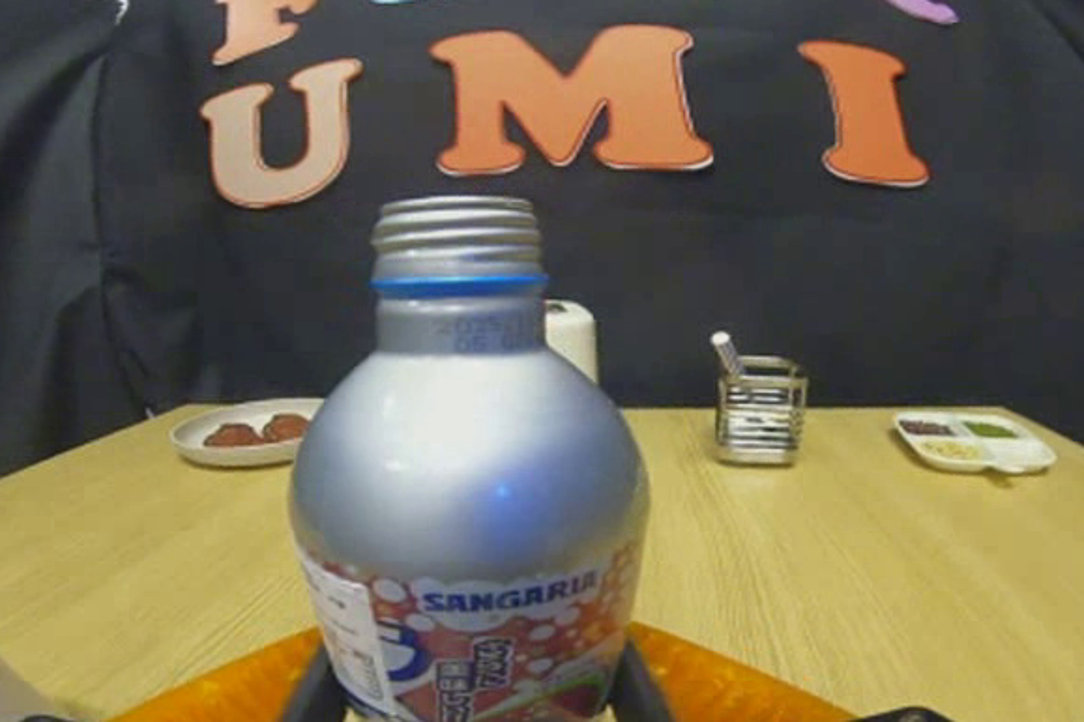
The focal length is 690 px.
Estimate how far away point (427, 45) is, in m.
0.737
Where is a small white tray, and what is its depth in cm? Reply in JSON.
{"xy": [972, 440], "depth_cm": 45.0}
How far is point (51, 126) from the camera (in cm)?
91.2
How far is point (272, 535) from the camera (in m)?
0.395
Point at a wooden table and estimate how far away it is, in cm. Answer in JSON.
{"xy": [931, 584], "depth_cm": 26.2}
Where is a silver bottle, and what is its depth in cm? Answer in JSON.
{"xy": [467, 472], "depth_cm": 8.6}
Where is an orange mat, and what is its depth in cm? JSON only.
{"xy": [744, 696], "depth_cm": 10.1}
